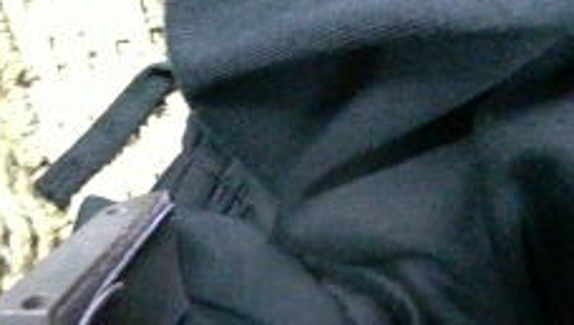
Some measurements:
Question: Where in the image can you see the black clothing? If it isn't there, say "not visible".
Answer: (x=565, y=132)

